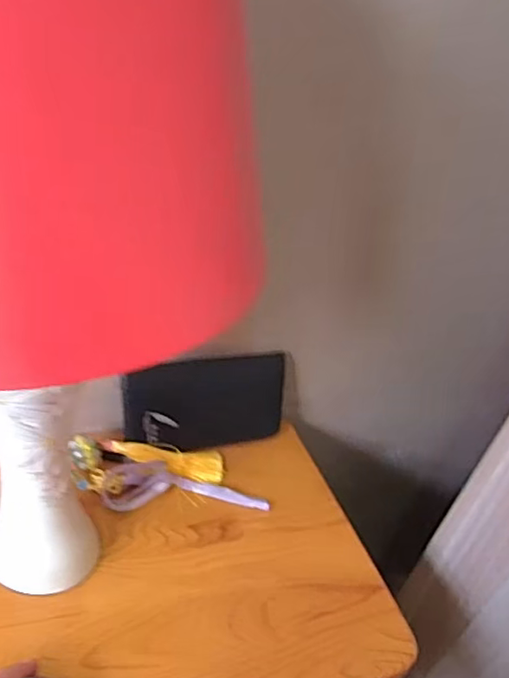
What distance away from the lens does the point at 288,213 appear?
2.784 ft

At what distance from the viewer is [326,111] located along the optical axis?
0.816 m

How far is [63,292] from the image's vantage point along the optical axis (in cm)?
27.9

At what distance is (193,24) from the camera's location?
29.2cm

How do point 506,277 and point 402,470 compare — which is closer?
point 506,277

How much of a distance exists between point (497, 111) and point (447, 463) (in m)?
0.458

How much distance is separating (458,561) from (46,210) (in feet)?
1.898

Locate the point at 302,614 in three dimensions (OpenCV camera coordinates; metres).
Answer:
(0.042, 0.245, 0.506)

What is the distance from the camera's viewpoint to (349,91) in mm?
804

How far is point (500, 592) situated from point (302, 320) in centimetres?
41.6

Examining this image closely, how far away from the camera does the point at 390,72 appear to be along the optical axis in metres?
0.783

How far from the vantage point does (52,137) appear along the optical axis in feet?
0.895

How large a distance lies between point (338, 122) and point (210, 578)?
0.556 metres

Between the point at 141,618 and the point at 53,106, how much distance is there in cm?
39.5

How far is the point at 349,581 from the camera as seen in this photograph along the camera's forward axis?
21.51 inches

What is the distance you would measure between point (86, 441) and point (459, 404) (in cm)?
52.3

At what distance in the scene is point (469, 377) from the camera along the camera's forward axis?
844 millimetres

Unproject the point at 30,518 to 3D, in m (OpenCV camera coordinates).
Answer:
(-0.182, 0.147, 0.453)

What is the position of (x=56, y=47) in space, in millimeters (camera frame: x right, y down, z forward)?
(-82, -111, 267)
